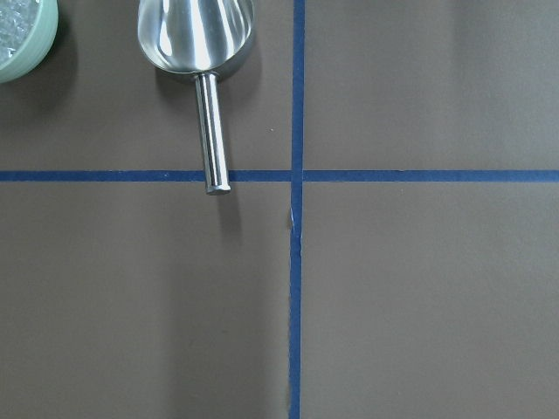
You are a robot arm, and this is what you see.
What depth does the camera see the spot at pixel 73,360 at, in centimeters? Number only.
36.8
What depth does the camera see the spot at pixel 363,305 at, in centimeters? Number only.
34.8
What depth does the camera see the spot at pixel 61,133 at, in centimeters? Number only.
37.4
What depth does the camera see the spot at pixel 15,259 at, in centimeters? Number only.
37.5
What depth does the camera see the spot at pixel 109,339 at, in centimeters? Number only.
36.6
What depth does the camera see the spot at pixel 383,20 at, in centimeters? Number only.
35.2
